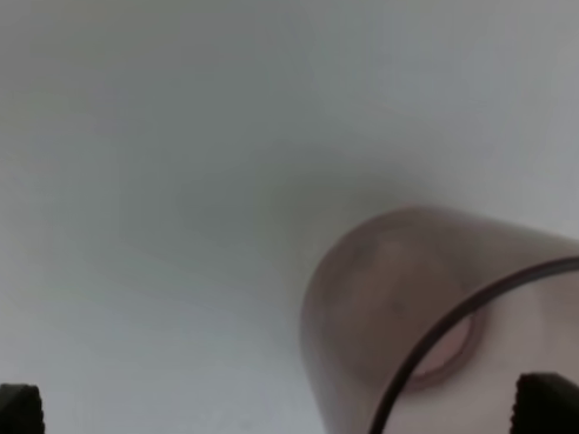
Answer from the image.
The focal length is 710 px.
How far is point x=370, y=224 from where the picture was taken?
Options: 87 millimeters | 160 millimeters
160 millimeters
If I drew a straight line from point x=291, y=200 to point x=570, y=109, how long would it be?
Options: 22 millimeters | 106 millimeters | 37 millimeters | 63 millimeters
63 millimeters
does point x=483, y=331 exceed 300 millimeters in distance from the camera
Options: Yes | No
No
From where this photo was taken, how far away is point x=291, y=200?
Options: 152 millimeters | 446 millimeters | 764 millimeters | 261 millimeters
152 millimeters
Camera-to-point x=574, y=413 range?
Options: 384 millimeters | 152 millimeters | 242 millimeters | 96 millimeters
96 millimeters
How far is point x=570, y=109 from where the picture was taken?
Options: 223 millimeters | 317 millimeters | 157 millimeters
157 millimeters
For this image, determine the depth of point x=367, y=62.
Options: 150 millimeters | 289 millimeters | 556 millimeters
150 millimeters
